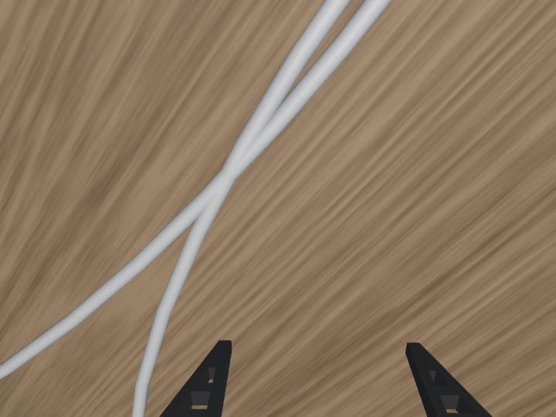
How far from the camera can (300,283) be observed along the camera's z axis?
12.3cm

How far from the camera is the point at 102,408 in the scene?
0.151 meters

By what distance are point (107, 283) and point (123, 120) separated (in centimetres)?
5.0

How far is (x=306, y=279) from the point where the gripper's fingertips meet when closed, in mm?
20

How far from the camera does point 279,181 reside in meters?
0.108

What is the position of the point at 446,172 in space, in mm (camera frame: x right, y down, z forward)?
(45, -10, 105)

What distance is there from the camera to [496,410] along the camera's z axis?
0.474 ft

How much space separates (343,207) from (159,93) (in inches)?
2.23

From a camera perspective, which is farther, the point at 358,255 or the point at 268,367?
the point at 268,367

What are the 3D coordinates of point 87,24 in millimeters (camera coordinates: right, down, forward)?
(-44, -43, 92)

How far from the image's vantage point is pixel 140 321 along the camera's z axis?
0.431ft

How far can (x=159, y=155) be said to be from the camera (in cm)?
10.6

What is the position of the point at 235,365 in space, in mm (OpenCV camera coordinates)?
(-15, 55, 139)

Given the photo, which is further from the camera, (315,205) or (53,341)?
(53,341)

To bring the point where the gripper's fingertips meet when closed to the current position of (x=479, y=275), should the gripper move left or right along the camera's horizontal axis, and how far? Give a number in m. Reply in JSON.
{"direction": "right", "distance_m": 0.048}

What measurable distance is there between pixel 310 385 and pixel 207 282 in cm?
5.6

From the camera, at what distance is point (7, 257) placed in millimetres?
122

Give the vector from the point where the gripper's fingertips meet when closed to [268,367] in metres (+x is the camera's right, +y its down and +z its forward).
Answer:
(-0.015, 0.015, 0.020)

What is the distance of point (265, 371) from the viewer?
0.140 metres

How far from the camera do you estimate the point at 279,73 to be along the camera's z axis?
0.301 ft

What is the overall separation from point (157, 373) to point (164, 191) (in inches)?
2.85

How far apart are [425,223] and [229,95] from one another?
64 millimetres
